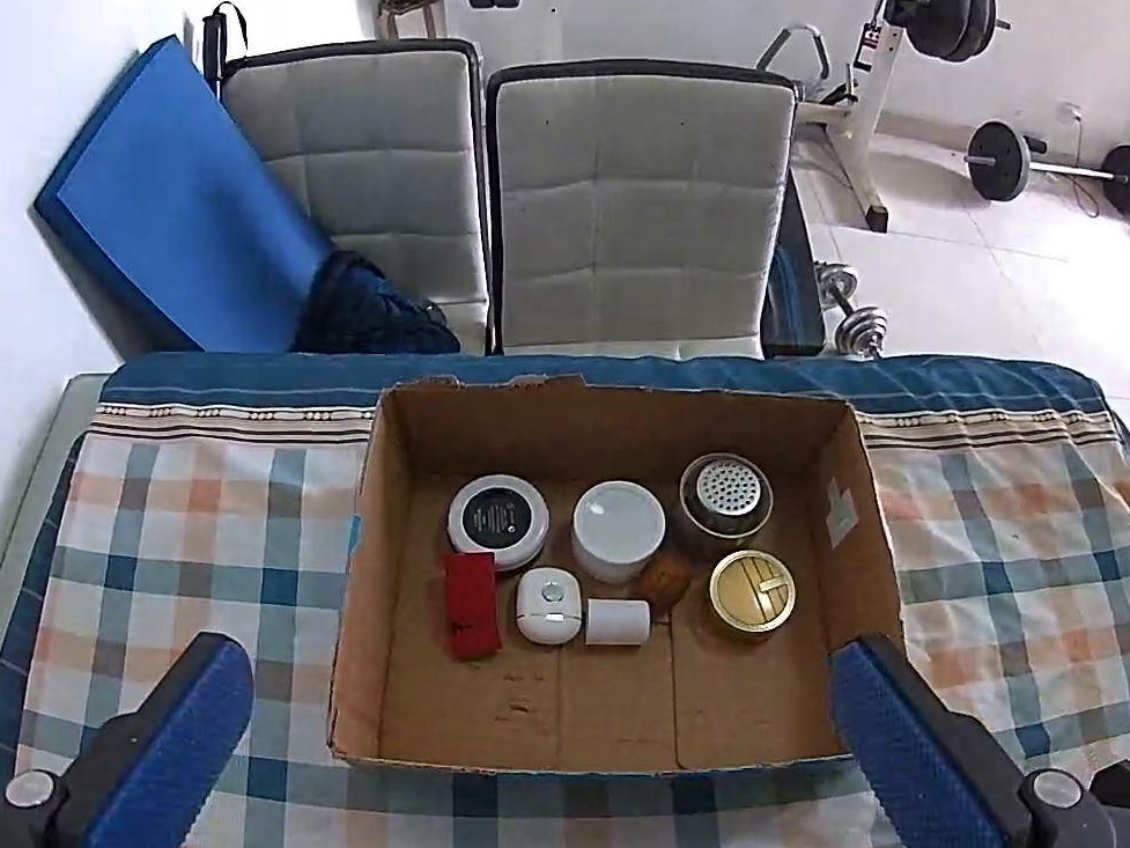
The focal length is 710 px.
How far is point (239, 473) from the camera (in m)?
0.544
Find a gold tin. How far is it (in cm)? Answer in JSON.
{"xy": [748, 591], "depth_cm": 46.2}
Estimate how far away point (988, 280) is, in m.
1.766
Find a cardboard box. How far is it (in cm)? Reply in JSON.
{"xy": [691, 701], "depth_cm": 44.5}
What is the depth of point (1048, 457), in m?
0.536
